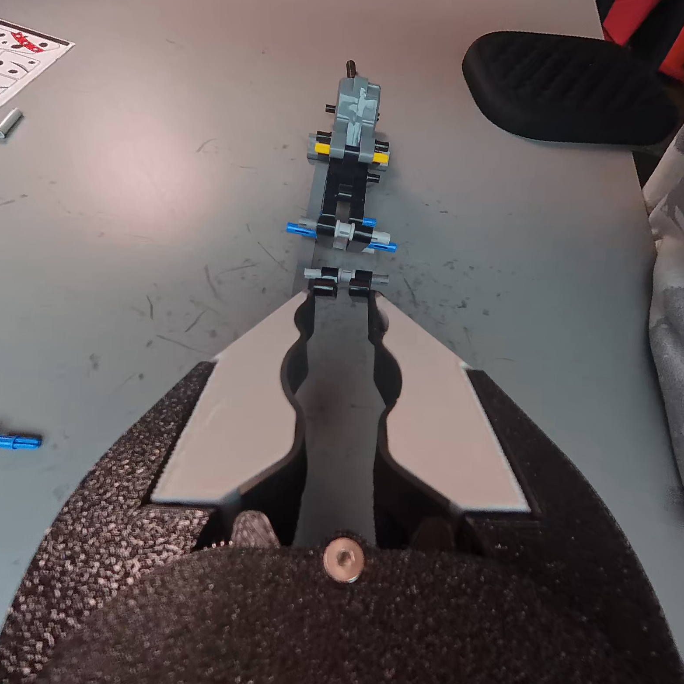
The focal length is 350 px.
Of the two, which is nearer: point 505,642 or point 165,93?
point 505,642

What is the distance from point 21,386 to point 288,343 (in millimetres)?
140

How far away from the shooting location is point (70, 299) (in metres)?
0.177

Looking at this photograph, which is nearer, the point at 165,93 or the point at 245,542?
the point at 245,542

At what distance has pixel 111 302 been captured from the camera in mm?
180

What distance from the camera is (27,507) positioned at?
14.1 centimetres

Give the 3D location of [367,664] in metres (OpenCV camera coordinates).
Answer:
(0.003, 0.038, 0.043)

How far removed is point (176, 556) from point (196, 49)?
355mm

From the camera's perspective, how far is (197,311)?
184 mm

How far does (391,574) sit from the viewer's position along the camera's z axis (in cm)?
5.1

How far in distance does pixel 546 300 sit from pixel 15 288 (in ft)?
0.961

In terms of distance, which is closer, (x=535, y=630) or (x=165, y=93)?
(x=535, y=630)

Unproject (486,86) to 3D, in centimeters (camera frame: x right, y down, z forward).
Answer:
(11.7, -20.8, 28.1)

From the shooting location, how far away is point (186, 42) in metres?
0.275

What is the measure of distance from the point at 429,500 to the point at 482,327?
0.156m

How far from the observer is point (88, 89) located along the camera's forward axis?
239mm

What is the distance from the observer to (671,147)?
259 millimetres

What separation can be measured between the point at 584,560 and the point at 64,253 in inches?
9.55

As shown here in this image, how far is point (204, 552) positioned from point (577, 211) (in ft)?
0.998

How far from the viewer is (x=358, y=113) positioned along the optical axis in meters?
0.189

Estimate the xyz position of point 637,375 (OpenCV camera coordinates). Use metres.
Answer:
(0.170, 0.018, 0.203)
